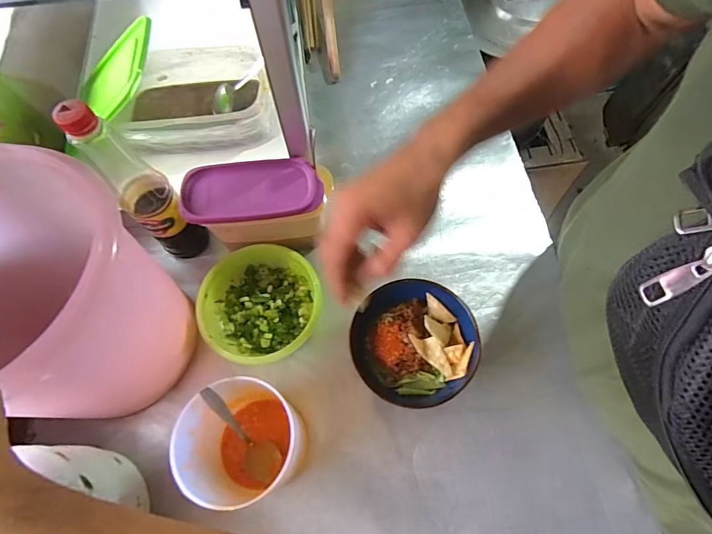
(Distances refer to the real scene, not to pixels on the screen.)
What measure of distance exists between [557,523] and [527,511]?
34mm

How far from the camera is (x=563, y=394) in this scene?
0.523 metres

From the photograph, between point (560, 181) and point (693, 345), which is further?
point (560, 181)

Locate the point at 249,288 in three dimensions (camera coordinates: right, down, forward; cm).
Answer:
(-15.1, 3.0, 58.5)

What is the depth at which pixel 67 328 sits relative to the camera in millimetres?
324

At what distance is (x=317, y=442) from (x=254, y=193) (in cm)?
32.7

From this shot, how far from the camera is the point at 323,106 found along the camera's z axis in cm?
73.6

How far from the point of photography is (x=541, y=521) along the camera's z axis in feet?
1.538

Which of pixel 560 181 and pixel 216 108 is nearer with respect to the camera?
pixel 216 108

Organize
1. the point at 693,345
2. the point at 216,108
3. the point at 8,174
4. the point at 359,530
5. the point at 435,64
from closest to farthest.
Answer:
the point at 693,345, the point at 8,174, the point at 359,530, the point at 216,108, the point at 435,64

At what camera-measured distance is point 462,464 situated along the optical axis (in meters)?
0.498

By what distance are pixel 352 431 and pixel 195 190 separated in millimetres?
370

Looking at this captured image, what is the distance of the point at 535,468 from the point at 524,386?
96 millimetres

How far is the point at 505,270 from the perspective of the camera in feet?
1.956

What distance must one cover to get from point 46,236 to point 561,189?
1.355 metres

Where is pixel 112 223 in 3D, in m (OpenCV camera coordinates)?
(-0.244, -0.044, 0.413)

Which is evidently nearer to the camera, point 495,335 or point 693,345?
point 693,345

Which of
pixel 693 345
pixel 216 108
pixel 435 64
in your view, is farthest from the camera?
pixel 435 64

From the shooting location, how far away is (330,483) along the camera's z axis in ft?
1.633

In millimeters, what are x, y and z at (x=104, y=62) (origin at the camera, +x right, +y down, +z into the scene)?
(-371, -302, 604)

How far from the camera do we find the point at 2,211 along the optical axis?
0.438 m

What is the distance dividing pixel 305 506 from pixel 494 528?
220 millimetres

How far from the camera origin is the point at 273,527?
482 mm
